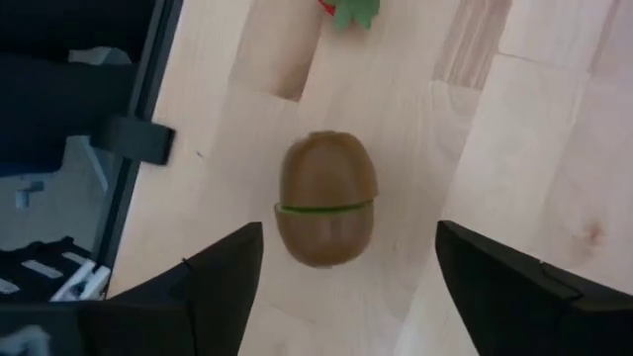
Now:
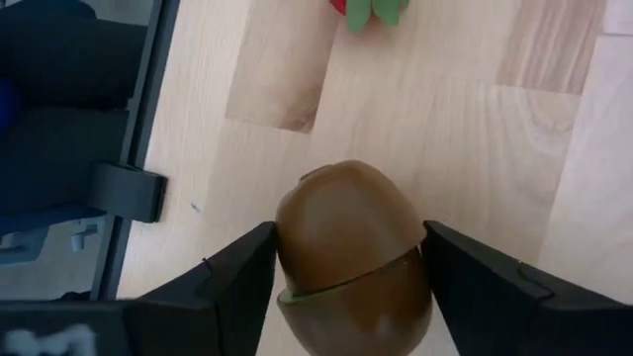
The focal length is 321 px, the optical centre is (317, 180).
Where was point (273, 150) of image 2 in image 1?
[268, 113]
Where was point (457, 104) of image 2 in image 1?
[406, 89]
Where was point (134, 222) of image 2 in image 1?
[142, 165]
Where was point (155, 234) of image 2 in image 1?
[163, 175]
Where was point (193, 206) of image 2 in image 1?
[198, 153]
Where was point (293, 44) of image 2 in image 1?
[288, 30]
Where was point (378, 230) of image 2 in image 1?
[351, 167]
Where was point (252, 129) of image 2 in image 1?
[252, 94]
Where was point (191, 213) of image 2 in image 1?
[196, 159]
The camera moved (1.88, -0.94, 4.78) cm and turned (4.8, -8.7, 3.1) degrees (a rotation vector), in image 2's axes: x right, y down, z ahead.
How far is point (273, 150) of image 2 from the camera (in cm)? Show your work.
In image 1: (268, 113)
Lens distortion: small
Without the rotation = (268, 113) rotated by (-4.8, 8.7, -3.1) degrees = (315, 143)
Disparity in x = 315 - 273 = 42 px
Pixels from centre = 315 - 317 = -2 px
Depth = (focal length · move right - pixels from centre · move ahead) / disparity = (321 · 1.88 - (-2) · 4.78) / 42 = (603.48 - (-9.56)) / 42 = 613.04 / 42 = 14.6 cm
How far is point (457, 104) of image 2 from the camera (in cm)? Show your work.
In image 1: (406, 89)
Lens distortion: small
Without the rotation = (406, 89) rotated by (-4.8, 8.7, -3.1) degrees = (454, 107)
Disparity in x = 454 - 457 = -3 px, too small to triangulate
Depth ≈ 12.1 cm
